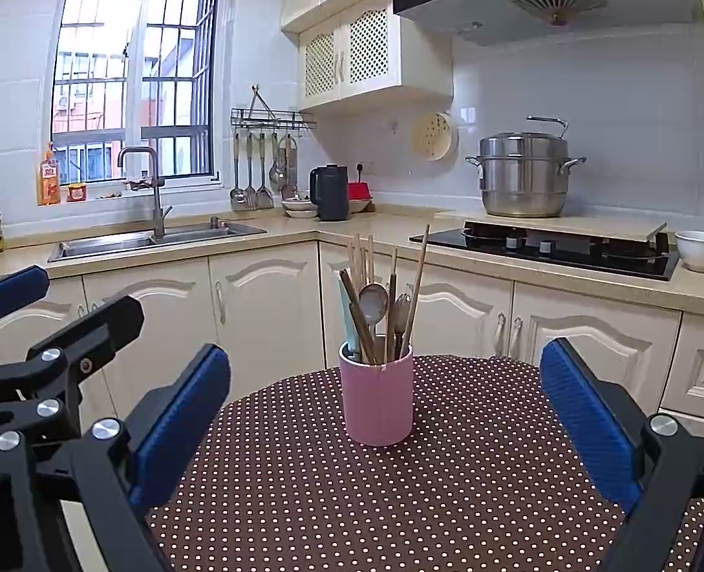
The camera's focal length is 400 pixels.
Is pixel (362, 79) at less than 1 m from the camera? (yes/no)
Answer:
no
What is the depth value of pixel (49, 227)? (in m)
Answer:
1.293 m
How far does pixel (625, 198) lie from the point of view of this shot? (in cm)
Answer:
104.8 cm
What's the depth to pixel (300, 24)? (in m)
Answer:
1.636 m
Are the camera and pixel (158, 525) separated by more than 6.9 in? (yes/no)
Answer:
yes
